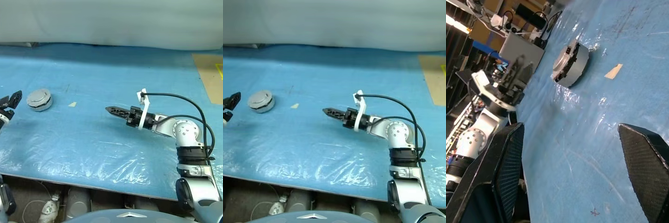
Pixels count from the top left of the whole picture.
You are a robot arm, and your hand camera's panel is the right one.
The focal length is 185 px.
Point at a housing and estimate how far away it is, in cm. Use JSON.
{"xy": [570, 64], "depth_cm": 34.0}
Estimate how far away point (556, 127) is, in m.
0.363
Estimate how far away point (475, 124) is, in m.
0.433
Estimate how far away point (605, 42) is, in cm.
33.4
